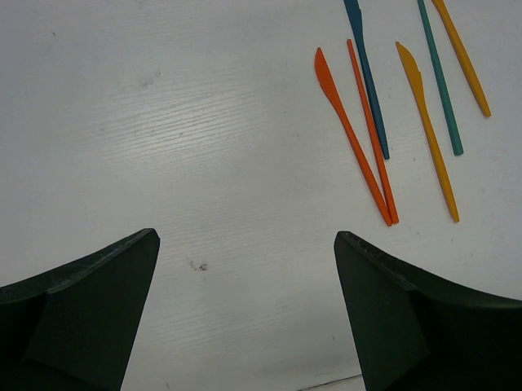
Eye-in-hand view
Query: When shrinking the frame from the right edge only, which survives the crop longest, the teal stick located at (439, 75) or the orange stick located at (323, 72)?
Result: The orange stick.
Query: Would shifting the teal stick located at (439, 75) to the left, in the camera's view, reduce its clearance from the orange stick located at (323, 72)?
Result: Yes.
